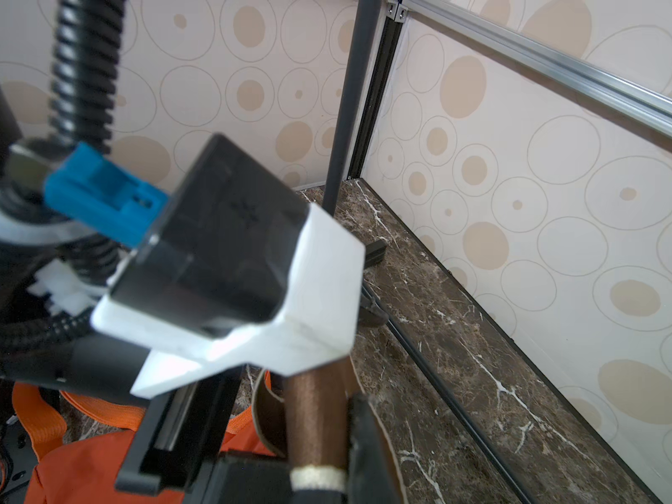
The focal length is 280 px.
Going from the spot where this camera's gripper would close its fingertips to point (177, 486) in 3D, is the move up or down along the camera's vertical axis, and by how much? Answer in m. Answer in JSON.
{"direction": "down", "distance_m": 0.027}

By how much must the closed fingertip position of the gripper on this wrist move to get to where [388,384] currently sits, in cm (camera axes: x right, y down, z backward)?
(8.8, 16.2, -38.5)

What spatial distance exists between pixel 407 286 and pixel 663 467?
506 mm

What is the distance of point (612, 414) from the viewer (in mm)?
501

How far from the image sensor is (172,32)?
45.4cm

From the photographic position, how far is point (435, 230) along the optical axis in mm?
719

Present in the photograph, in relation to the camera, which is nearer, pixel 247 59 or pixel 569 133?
pixel 569 133

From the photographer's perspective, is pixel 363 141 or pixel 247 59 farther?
pixel 363 141

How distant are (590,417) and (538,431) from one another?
0.497 feet

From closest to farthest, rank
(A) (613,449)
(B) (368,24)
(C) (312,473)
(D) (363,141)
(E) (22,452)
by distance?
(C) (312,473) < (B) (368,24) < (E) (22,452) < (A) (613,449) < (D) (363,141)

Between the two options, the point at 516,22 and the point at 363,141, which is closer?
the point at 516,22

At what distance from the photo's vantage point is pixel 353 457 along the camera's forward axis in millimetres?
68

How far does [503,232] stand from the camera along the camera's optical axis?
57.6 cm

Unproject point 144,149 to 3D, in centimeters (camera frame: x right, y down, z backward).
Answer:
(-36.3, -18.2, -54.7)

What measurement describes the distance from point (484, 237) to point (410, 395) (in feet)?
1.169

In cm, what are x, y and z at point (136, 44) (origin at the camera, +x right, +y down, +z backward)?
(-30.6, -29.8, -44.2)

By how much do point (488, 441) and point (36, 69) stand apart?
2.774 feet

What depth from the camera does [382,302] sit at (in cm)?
58.6

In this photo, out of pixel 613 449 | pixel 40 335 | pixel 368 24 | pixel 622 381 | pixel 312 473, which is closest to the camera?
pixel 312 473

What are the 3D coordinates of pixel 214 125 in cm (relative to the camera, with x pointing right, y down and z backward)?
(-25.0, -24.3, -58.9)

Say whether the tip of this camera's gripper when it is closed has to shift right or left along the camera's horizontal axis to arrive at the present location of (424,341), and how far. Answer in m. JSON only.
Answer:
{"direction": "right", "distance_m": 0.172}

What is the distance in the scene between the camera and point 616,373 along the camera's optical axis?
47.9 centimetres

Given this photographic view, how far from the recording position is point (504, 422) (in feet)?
1.570

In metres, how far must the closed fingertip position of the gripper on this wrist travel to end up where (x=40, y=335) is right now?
0.112

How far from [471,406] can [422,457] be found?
130 millimetres

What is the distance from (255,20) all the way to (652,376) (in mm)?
871

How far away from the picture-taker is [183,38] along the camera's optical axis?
1.531 ft
